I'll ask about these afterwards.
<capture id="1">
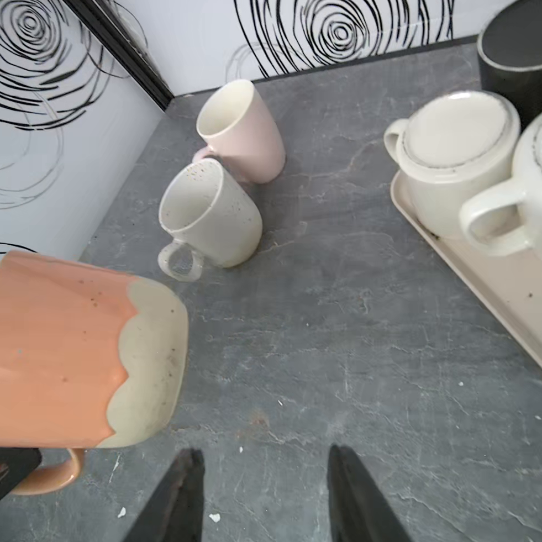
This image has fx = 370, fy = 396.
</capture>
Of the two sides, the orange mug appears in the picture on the left.
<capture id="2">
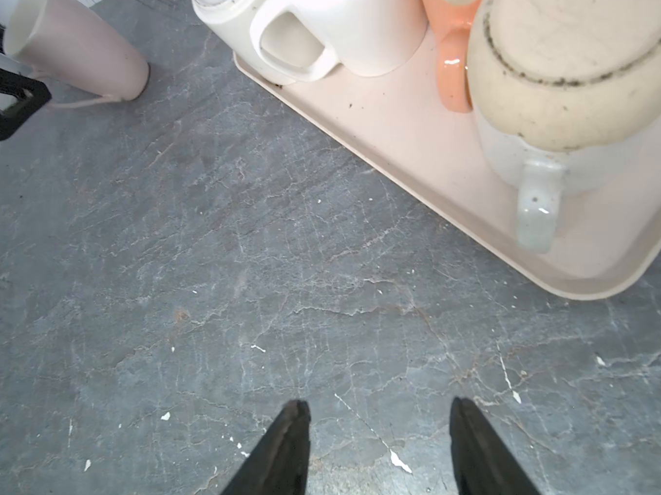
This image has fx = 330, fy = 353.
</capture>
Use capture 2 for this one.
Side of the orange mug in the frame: right.
